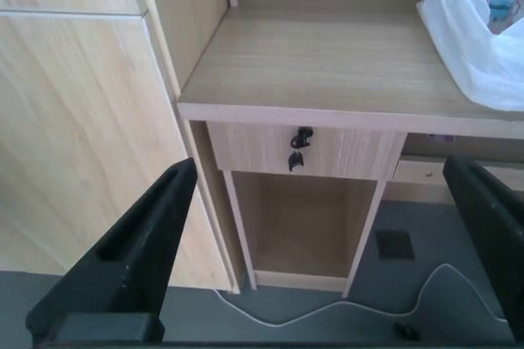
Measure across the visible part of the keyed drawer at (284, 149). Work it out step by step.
True span ≈ 26.8 cm
Opposite edges: (212, 145), (398, 156)
Apparent span = √((398 - 212)² + (156 - 145)²) = 186 px
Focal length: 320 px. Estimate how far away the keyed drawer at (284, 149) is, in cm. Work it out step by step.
Depth = focal length · true span / apparent span = 320 · 26.8 / 186 = 46.1 cm
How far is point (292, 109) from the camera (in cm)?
39.0
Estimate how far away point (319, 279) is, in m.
0.822
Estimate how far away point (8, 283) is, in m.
0.890
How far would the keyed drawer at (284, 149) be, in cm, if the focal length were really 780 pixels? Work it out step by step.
Depth = focal length · true span / apparent span = 780 · 26.8 / 186 = 112.4 cm
